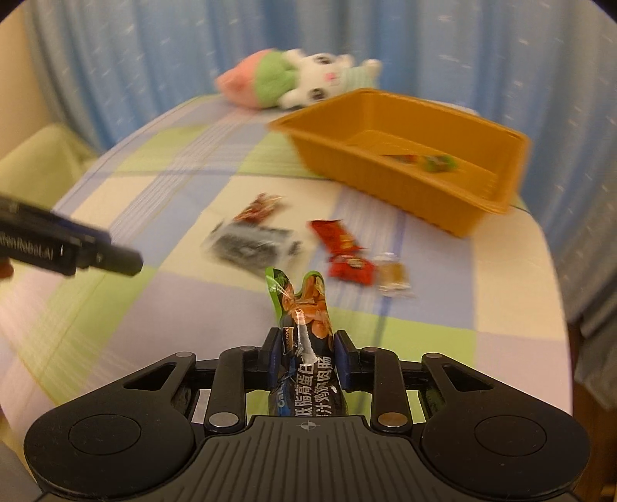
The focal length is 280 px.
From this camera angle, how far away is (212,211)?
31.9cm

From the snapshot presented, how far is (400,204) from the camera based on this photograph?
281 mm

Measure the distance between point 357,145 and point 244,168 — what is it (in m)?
0.164

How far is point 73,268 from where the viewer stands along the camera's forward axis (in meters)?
0.134

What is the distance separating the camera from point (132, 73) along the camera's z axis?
2.414ft

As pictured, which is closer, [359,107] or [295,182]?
[295,182]

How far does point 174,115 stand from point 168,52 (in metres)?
0.328

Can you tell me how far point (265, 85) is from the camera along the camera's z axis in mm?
469

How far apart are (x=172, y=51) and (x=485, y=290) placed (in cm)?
103.3

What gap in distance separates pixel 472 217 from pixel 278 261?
17.2 cm

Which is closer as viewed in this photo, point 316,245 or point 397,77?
point 316,245

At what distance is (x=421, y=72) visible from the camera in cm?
55.1

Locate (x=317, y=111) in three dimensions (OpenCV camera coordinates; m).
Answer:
(0.013, -0.207, 0.345)

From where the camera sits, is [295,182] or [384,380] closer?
[384,380]

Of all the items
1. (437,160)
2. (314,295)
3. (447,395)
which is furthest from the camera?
(437,160)

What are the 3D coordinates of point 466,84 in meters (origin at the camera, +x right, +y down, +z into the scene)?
(0.379, -0.437, 0.509)

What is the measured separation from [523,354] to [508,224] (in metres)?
0.158

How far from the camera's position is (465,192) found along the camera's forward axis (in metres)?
0.198

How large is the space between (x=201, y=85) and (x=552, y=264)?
984 mm

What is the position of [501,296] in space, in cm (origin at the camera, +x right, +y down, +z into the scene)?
(16.7, 2.5, 20.9)

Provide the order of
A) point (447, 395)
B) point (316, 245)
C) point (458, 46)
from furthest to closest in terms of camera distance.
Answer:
1. point (458, 46)
2. point (316, 245)
3. point (447, 395)

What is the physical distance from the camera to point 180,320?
22.5 centimetres

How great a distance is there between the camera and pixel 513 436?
0.043m
